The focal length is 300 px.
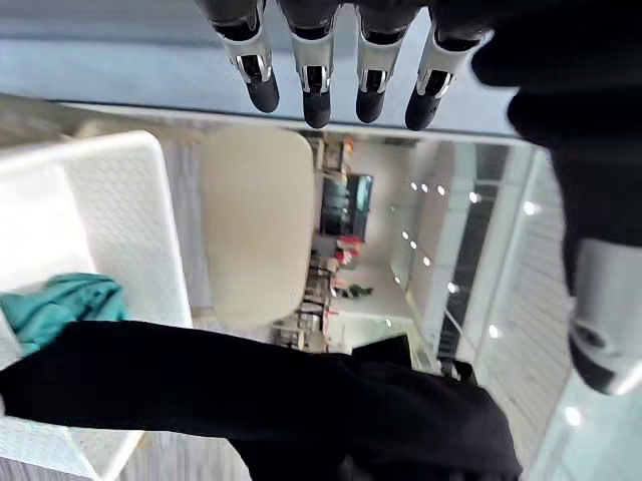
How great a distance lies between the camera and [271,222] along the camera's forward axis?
0.539 m

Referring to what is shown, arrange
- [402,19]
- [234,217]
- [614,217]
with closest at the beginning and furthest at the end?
[614,217], [402,19], [234,217]

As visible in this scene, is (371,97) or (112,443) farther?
(112,443)

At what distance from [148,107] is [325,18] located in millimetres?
618

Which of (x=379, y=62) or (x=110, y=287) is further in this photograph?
(x=110, y=287)

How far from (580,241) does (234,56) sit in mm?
131

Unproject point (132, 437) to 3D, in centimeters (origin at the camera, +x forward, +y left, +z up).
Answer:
(39.2, 25.4, -24.4)

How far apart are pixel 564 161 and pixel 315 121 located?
135 millimetres

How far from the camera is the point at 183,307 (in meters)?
0.438

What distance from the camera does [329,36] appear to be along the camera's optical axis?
10.5 centimetres

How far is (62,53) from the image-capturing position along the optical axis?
1.749 feet

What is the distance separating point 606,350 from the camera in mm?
99

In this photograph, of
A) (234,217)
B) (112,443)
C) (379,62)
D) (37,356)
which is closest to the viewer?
(379,62)

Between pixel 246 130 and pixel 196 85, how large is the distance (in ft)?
0.721

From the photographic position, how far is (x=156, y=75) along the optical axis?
0.566 m

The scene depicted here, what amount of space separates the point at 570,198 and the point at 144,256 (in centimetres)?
46.1

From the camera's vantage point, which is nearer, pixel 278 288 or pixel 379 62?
pixel 379 62

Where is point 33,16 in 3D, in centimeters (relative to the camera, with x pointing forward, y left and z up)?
(41.6, 41.9, 33.0)

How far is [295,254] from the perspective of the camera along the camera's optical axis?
581 mm

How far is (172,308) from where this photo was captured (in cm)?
43.7

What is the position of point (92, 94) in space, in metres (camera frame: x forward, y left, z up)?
(0.567, 0.443, 0.290)

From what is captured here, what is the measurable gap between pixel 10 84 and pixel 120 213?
0.447 metres

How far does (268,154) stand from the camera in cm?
48.6
